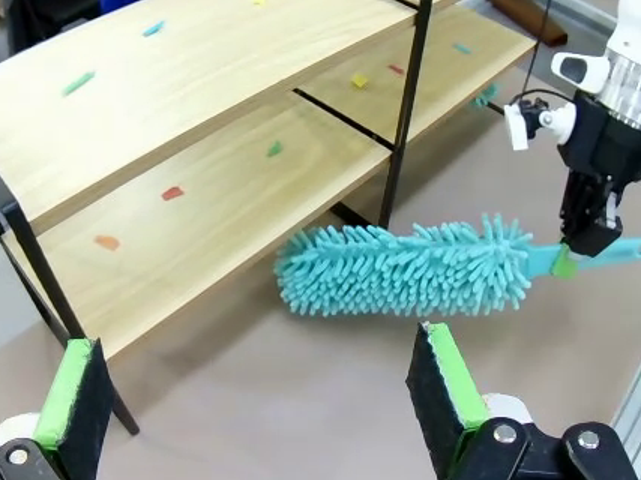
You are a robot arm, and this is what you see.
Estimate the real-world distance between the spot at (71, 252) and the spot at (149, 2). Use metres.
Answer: 0.258 metres
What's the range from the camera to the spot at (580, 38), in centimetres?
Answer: 285.9 centimetres
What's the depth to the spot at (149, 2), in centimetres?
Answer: 46.8 centimetres
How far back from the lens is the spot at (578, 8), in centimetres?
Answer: 155.7 centimetres
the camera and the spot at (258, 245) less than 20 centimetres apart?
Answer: No
